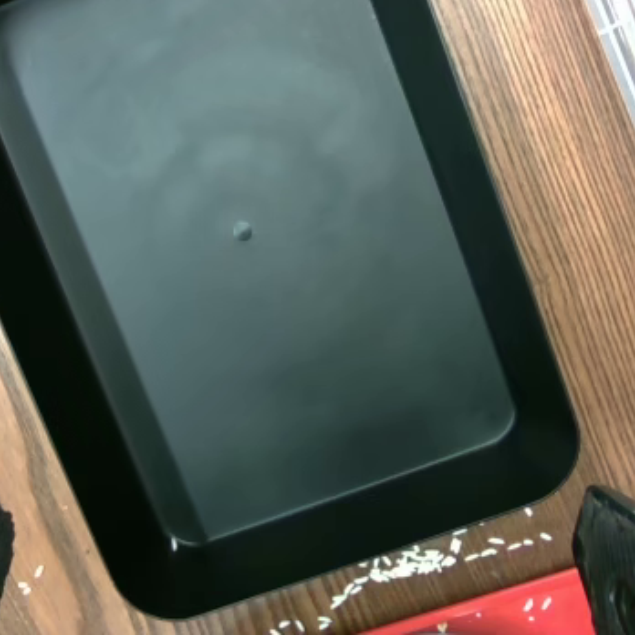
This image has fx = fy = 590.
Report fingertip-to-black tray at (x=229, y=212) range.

17.6 centimeters

